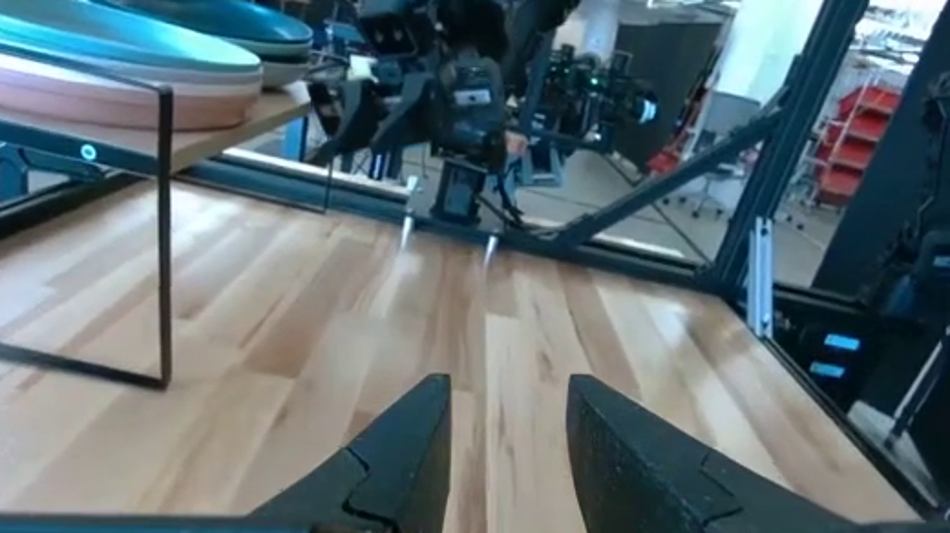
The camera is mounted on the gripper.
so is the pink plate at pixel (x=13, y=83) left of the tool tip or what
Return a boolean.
true

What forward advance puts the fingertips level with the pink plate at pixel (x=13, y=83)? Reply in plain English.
About 0.20 m.

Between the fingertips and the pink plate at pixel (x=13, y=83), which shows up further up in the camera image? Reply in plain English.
In the camera image, the pink plate at pixel (x=13, y=83) appears further up.

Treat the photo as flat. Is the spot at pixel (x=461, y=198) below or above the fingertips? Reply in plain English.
In the photo, the spot at pixel (x=461, y=198) is above the fingertips.

